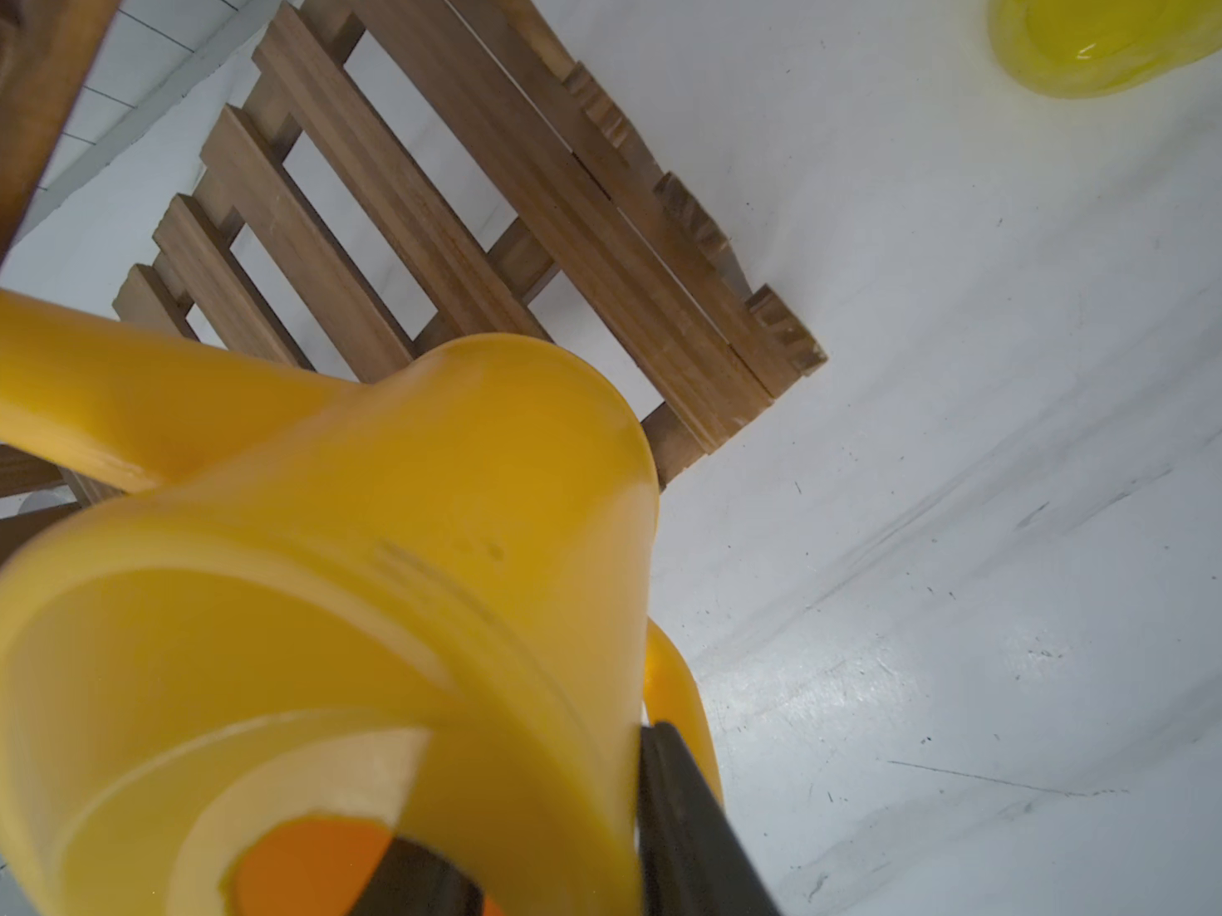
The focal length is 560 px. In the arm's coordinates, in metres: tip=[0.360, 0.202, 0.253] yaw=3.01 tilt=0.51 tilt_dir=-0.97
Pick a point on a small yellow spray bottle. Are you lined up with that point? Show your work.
Small yellow spray bottle: pixel (1136, 7)
Where the gripper would land: (716, 494)
Gap right in the image ~ 0.165 m
Gap up in the image ~ 0.203 m
Image right, in the arm's axes = (cos(yaw), sin(yaw)) = (cos(3.01), sin(3.01)) = (-0.991, 0.131)
Image up, in the arm's axes = (-sin(yaw), cos(yaw)) = (-0.131, -0.991)
Move = gap right * image right + gap up * image up = 0.165 * (-0.991, 0.131) + 0.203 * (-0.131, -0.991) = (-0.190, -0.180) m
New position = tip + move = (0.360, 0.202) + (-0.190, -0.180) = (0.170, 0.022) m
Distance to move = sqrt((-0.190)**2 + (-0.180)**2) = 0.262 m
Lined up (within 0.02 m)? 0.262 >= 0.02, so no
